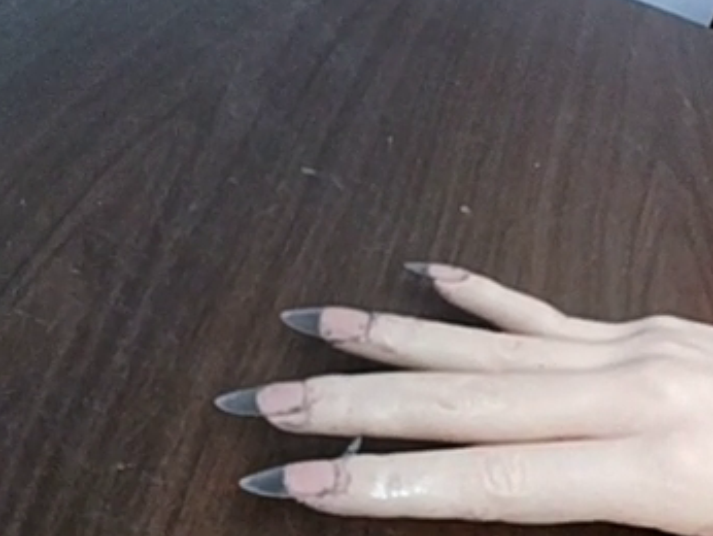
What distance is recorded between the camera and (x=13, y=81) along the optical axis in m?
0.257

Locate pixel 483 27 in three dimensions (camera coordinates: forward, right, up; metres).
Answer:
(0.336, 0.061, 0.123)

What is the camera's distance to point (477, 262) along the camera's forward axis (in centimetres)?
21.8

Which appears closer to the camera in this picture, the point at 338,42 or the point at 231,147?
the point at 231,147

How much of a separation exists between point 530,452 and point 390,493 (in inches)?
1.27

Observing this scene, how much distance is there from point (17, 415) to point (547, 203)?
18.7 centimetres

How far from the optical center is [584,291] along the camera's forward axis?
0.216 metres

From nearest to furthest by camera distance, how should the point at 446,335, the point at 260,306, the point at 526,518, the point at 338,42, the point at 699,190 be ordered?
1. the point at 526,518
2. the point at 446,335
3. the point at 260,306
4. the point at 699,190
5. the point at 338,42

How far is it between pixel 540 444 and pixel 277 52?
0.210 metres

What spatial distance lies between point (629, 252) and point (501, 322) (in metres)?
0.073

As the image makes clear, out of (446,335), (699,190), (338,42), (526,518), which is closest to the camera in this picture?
(526,518)

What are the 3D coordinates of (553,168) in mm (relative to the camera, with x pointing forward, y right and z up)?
(259, 75, 39)

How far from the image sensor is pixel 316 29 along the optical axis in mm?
309

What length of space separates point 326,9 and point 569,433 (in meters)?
0.248

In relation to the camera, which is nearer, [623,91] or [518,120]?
[518,120]

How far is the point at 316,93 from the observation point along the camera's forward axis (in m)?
0.272

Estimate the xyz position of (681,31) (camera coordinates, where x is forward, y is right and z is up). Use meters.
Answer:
(0.386, 0.198, 0.153)

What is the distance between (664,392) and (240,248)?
0.128 m

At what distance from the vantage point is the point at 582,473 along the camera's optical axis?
0.140m

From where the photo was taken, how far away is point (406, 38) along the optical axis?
0.314 metres

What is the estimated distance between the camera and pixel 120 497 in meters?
0.151

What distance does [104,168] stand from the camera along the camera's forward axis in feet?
0.748

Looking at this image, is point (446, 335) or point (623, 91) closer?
point (446, 335)
